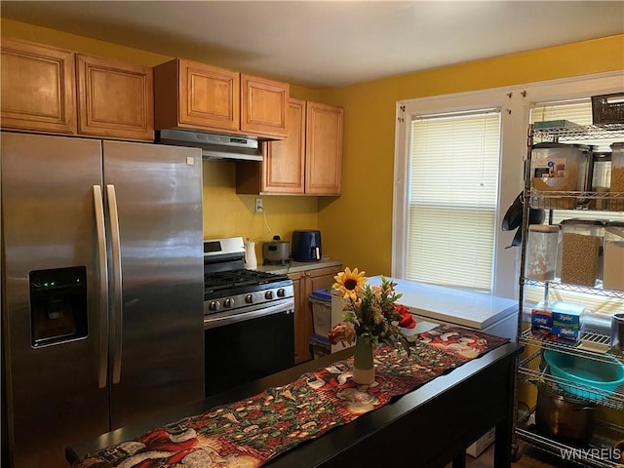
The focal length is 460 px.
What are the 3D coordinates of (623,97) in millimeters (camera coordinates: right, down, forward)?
(1456, -640, 2135)

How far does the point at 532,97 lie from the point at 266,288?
2110 millimetres

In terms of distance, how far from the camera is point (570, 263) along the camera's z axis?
2309mm

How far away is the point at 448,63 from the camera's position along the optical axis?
3240 millimetres

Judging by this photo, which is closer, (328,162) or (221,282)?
(221,282)

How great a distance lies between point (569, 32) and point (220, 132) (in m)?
2.12

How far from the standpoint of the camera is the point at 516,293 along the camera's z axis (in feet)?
10.1

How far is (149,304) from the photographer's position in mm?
2381

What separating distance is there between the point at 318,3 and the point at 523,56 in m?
1.52

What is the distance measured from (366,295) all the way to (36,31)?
2.48 metres

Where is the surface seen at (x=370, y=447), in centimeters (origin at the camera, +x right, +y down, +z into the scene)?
(16, 58, 124)

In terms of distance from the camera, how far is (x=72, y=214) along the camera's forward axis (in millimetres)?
2090

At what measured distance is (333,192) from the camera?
13.1ft

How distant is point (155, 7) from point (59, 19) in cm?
64

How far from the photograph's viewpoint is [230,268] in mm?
3402

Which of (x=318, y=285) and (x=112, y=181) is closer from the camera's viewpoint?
(x=112, y=181)

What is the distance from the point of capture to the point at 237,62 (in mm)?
3283

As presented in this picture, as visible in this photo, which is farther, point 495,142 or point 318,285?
point 318,285

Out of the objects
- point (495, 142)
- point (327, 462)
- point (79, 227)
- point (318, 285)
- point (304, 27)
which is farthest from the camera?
point (318, 285)

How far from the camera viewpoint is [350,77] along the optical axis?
3.68 m

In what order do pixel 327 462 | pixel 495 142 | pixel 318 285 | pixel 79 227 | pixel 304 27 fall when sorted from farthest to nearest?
pixel 318 285 > pixel 495 142 > pixel 304 27 > pixel 79 227 > pixel 327 462

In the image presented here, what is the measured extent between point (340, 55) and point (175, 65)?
1.09 m

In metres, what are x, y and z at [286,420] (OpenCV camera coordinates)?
(-0.07, 0.52, 1.28)
